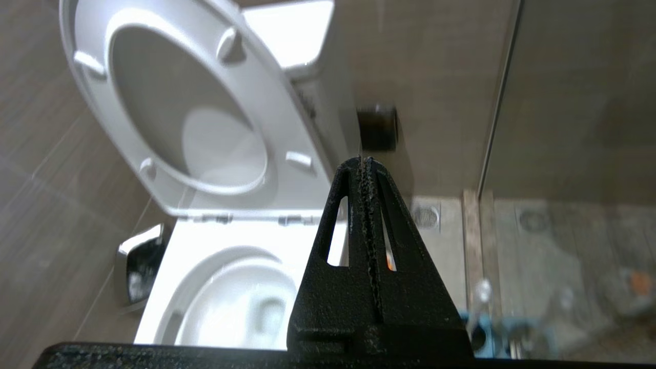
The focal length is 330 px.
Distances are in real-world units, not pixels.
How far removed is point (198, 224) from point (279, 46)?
480mm

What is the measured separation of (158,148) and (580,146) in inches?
36.69

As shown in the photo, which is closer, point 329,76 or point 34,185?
point 329,76

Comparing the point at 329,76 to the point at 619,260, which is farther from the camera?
the point at 619,260

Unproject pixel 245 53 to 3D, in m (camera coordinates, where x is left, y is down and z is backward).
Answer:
(0.106, -0.166, -0.419)

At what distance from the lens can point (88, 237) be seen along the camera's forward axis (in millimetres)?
874

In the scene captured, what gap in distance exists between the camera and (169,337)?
66.0 centimetres

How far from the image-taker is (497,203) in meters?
1.03

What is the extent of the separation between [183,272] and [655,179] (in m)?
1.16

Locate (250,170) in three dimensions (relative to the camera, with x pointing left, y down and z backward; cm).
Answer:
(14.6, -2.3, -61.2)

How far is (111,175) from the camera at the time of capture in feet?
3.07

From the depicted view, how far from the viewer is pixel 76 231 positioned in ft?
2.77

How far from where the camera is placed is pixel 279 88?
17.74 inches

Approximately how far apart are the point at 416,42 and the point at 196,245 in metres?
0.64

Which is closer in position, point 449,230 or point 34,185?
point 34,185

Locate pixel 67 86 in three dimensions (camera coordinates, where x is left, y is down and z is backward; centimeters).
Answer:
(65.7, -24.3, -81.9)

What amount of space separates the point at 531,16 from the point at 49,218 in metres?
1.11

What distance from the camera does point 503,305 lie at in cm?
86.8

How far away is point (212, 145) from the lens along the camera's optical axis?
595mm

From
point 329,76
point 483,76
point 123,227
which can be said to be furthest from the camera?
point 123,227

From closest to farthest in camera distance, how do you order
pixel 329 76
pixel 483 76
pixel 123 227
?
pixel 329 76, pixel 483 76, pixel 123 227

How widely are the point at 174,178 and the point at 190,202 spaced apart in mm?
70

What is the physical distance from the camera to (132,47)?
456 mm
